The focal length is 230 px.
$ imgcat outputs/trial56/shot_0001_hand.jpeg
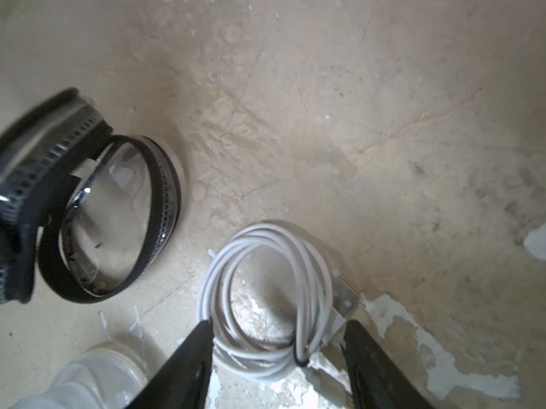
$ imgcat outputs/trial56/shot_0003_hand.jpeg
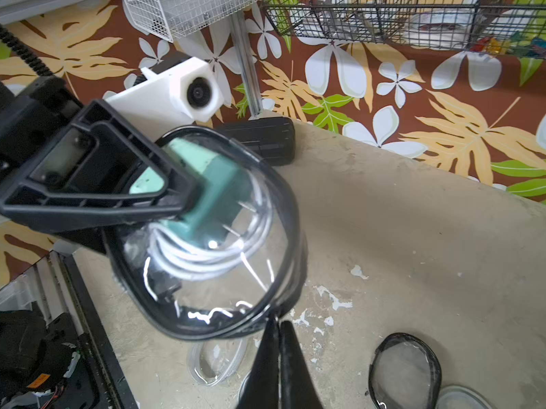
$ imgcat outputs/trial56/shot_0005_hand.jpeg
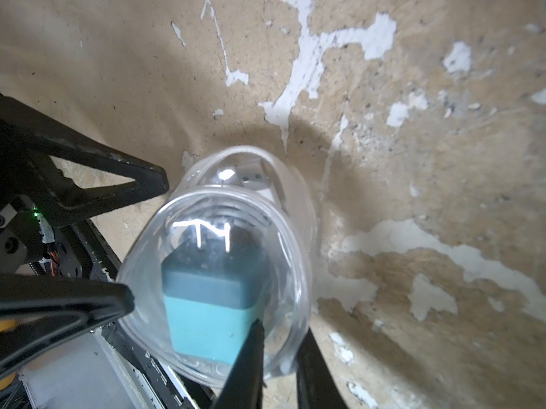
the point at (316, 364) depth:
69 millimeters
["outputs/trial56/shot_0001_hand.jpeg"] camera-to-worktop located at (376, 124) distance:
112 millimeters
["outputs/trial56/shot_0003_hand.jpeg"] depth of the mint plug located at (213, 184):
104 millimeters
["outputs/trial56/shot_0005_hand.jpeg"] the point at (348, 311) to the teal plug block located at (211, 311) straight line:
60 millimeters
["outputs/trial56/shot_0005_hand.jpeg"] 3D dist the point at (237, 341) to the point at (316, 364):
35 millimeters
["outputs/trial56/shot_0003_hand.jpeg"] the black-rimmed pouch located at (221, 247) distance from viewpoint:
101 millimeters
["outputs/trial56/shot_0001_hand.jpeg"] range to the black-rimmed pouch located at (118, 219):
152 millimeters
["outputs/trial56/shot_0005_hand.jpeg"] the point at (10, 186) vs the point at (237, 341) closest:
The point at (237, 341)
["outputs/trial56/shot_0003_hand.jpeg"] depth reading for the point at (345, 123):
662 millimeters
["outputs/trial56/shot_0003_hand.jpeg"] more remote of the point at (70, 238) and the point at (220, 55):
The point at (220, 55)
